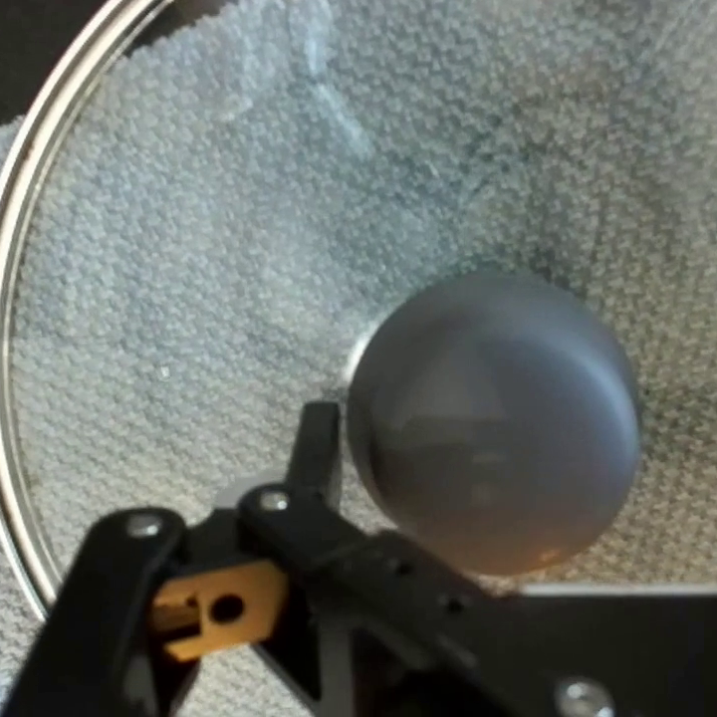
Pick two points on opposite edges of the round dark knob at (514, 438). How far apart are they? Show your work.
Physical size ~ 6.0 cm
Edge pixels: (391, 315), (604, 528)
Size in the image = sqrt((604 - 391)**2 + (528 - 315)**2) = 301 px
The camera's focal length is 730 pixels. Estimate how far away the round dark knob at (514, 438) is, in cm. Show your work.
Depth = focal length * physical size / size in the image = 730 * 6.0 / 301 = 14.6 cm
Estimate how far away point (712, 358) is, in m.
0.187
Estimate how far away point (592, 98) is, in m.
0.180
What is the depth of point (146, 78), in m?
0.183
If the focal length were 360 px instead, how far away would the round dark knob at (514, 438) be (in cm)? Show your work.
Depth = focal length * physical size / size in the image = 360 * 6.0 / 301 = 7.2 cm
